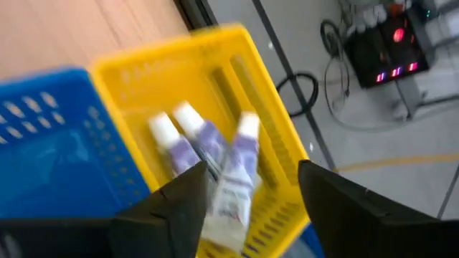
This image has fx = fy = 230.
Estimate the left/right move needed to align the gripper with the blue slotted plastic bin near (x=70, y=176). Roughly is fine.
11cm to the left
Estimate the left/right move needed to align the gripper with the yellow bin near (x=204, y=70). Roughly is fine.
3cm to the left
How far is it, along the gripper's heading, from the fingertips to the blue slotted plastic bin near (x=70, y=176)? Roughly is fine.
3cm
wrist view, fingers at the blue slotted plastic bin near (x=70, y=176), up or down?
down
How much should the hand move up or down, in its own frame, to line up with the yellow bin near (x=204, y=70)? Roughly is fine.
3cm up
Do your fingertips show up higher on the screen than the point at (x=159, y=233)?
yes
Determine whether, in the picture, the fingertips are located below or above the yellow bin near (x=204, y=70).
below
